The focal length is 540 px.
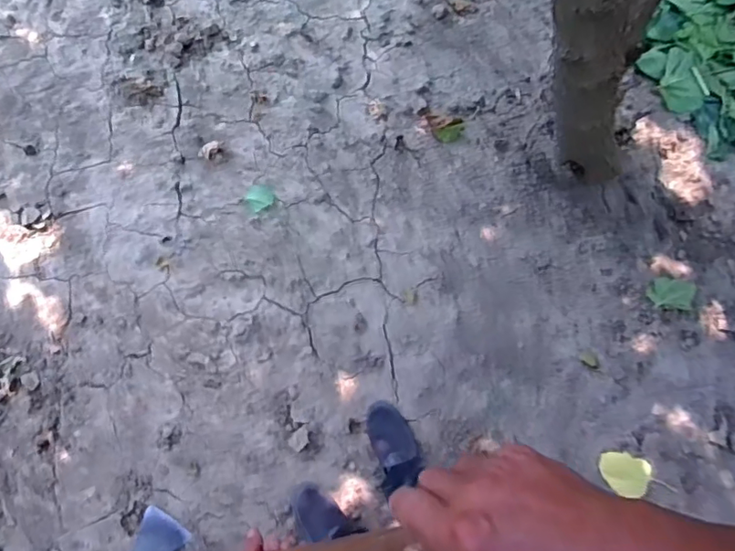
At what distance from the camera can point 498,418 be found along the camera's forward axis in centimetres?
140.3

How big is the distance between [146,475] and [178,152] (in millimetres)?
814

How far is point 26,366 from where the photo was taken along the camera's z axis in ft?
4.025

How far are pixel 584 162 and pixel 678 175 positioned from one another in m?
0.757

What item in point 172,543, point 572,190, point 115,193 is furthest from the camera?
point 572,190

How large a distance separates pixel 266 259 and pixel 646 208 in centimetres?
108.2

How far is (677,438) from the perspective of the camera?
1469 millimetres

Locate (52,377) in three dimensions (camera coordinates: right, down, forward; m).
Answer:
(-0.748, 0.243, 1.234)

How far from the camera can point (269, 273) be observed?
134.7 cm

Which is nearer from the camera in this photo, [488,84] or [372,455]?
[372,455]

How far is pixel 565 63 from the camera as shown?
79.4 cm

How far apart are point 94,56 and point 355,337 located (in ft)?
3.452

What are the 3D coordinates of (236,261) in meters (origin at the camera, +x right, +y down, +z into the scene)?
(-0.333, -0.035, 1.347)

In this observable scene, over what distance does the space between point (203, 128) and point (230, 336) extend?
1.873ft

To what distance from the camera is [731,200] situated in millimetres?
1688

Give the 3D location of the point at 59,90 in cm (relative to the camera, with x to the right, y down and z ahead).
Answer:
(-84.0, -50.6, 141.0)

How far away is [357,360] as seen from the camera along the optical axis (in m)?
1.358

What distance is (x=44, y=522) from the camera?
46.49 inches

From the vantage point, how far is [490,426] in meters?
1.394

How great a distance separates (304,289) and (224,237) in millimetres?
245

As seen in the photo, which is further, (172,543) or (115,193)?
(115,193)

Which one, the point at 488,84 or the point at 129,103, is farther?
the point at 488,84

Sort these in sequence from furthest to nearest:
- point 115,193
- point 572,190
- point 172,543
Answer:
1. point 572,190
2. point 115,193
3. point 172,543
